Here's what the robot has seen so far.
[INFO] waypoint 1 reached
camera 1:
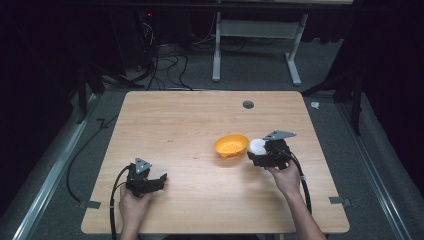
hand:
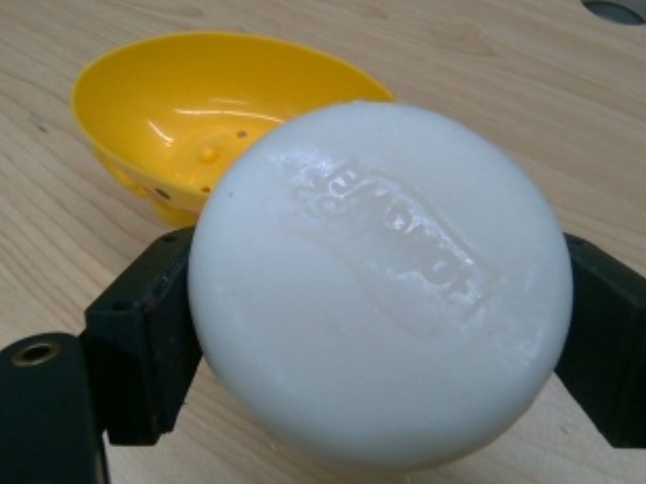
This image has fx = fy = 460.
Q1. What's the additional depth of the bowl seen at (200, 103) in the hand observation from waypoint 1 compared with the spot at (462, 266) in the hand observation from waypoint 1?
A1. approx. 0.122 meters

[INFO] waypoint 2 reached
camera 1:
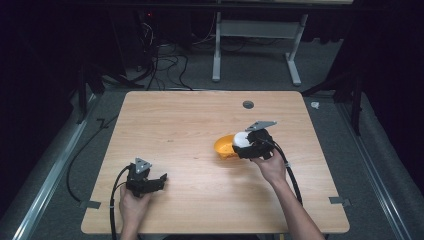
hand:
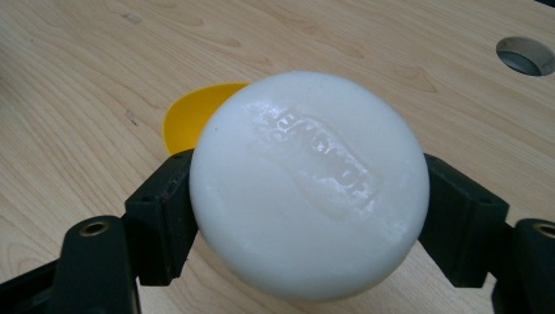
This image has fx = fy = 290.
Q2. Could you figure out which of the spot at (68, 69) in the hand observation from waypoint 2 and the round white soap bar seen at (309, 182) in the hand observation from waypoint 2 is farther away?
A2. the spot at (68, 69) in the hand observation from waypoint 2

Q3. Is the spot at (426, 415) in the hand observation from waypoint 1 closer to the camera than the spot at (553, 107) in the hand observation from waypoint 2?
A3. yes

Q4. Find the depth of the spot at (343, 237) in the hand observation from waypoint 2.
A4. approx. 0.065 meters

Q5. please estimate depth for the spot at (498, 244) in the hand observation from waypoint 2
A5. approx. 0.066 meters

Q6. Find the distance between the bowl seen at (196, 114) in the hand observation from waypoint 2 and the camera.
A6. approx. 0.167 meters

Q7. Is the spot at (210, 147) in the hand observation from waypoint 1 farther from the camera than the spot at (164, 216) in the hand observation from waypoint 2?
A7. yes

